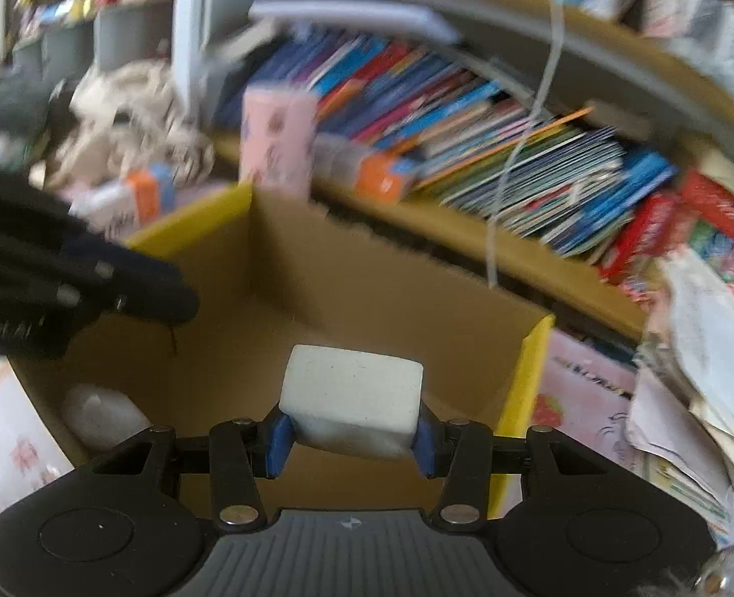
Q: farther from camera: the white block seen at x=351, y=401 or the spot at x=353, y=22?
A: spot at x=353, y=22
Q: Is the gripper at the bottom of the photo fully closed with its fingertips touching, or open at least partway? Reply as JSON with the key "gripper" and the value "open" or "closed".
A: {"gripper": "open"}
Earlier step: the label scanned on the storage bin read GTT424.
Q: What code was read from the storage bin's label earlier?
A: GTT424
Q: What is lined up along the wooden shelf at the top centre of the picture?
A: A row of books
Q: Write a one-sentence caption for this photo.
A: A black gripper holds a pale block above an open box with a cluttered shelf behind.
